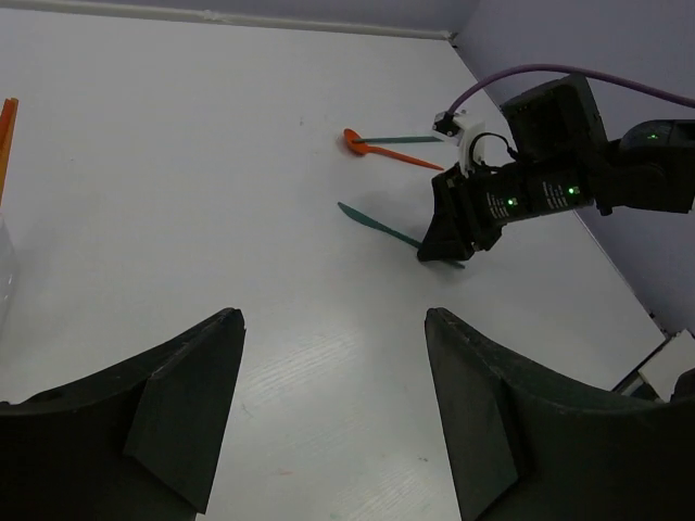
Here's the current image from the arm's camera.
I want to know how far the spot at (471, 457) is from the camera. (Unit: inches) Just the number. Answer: 3.7
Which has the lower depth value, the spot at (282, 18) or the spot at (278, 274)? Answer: spot at (278, 274)
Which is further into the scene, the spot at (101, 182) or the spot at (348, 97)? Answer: spot at (348, 97)
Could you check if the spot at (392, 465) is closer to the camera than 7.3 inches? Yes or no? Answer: No
